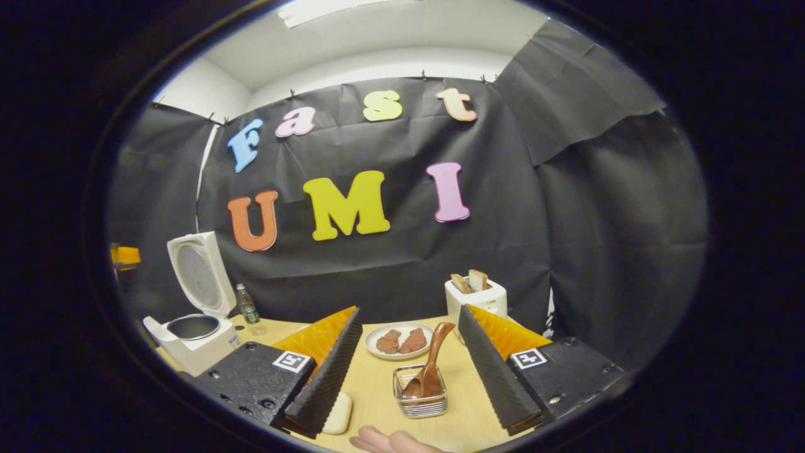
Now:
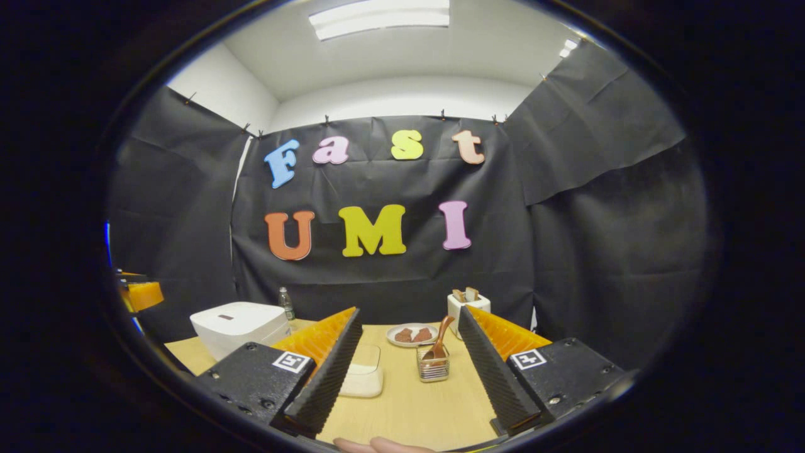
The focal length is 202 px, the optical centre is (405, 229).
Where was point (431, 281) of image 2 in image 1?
[425, 262]
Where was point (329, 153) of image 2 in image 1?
[293, 125]
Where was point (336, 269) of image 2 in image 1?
[309, 257]
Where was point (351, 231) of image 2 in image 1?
[320, 208]
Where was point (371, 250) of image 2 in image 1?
[347, 230]
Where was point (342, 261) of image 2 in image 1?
[314, 246]
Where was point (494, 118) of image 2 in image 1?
[483, 78]
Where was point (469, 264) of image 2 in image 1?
[470, 239]
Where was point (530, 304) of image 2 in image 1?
[547, 285]
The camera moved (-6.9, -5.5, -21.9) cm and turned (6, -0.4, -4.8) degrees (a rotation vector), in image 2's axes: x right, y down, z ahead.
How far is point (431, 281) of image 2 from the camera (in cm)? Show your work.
Match in image 1: (425, 262)
Lens distortion: too large to triangulate
Depth: about 106.1 cm
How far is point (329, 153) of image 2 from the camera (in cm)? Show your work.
Match in image 1: (293, 125)
Lens distortion: too large to triangulate
Depth: about 109.6 cm
